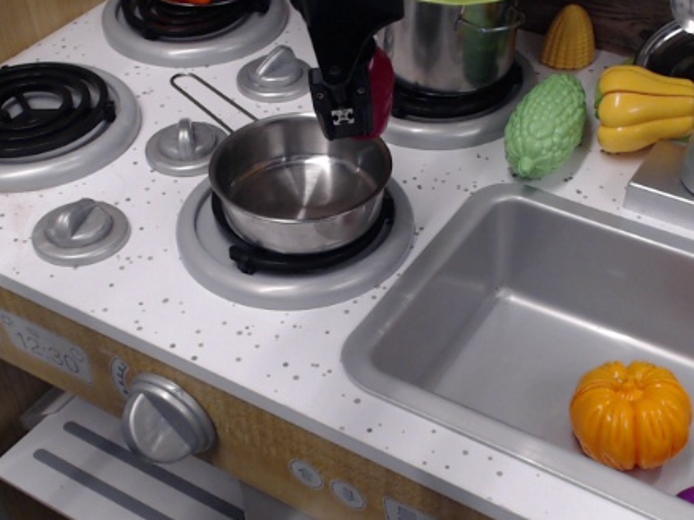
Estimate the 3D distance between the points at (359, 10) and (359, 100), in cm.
4.2
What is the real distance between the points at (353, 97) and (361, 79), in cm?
1.0
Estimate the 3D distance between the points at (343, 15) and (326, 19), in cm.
0.9
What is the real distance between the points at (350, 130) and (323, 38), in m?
0.057
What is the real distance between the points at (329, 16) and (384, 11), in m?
0.026
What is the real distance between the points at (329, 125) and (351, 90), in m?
0.028
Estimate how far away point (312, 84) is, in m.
0.459
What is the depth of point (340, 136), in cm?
50.0
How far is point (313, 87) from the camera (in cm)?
45.7
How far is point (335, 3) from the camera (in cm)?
44.3
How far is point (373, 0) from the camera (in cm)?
44.3
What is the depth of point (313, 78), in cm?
46.0
